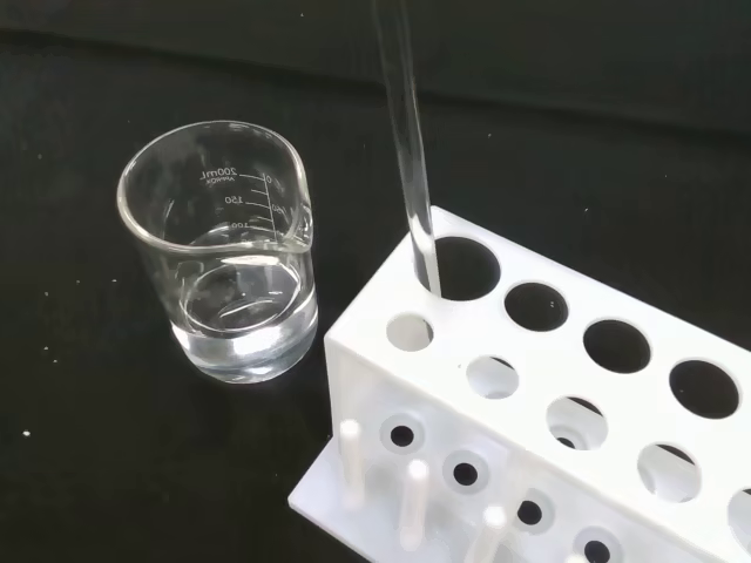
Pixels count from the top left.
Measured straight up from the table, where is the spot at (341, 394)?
About 50 millimetres.
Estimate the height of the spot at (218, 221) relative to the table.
About 49 millimetres.
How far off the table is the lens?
About 288 millimetres.
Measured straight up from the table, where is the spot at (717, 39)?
About 0 millimetres.
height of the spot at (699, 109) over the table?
About 0 millimetres.
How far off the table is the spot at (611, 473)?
About 88 millimetres.
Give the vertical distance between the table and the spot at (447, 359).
About 88 millimetres.
